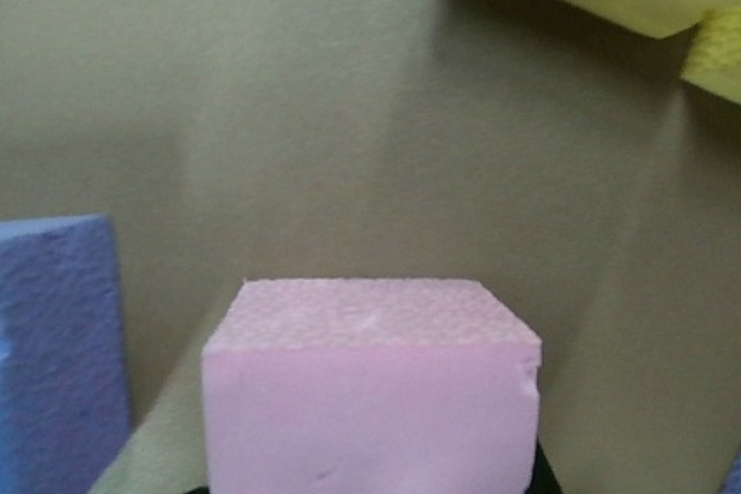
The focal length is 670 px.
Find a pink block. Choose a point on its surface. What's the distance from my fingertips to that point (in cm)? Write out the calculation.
Where the fingertips would meet: pixel (363, 471), depth ~ 16.4 cm
Pink block: pixel (371, 405), depth ~ 11.5 cm
Ahead = object depth - fingertip depth = 11.5 - 16.4 = -4.9 cm
Right of the fingertips ~ 0.5 cm
Down from the fingertips ~ -3.0 cm
Total distance = sqrt(ahead**2 + right**2 + down**2) = sqrt((-4.9)**2 + 0.5**2 + (-3.0)**2) = 5.8 cm
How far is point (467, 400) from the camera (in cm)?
11.7
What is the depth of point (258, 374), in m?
0.111
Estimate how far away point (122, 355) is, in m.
0.167
